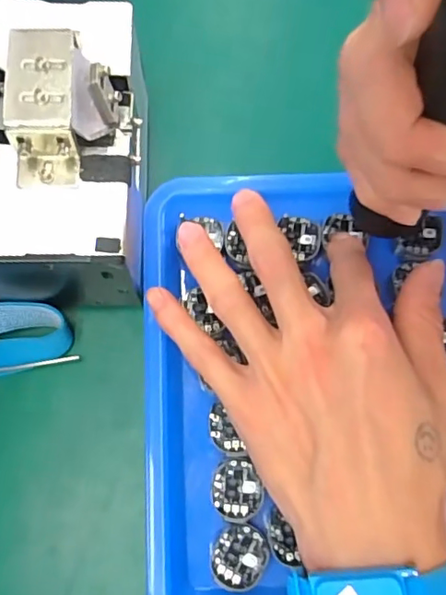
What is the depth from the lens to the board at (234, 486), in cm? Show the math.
Opposite edges: (237, 458), (237, 522)
True size across the view ≈ 3.0 cm
Apparent size = 522 − 458 = 64 px
Focal length ≈ 550 px
Distance = focal length × true size ÷ apparent size = 550 × 3.0 ÷ 64 = 25.8 cm
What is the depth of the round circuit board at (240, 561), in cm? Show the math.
Opposite edges: (240, 524), (240, 592)
True size across the view ≈ 3.1 cm
Apparent size = 592 − 524 = 68 px
Distance = focal length × true size ÷ apparent size = 550 × 3.1 ÷ 68 = 25.1 cm
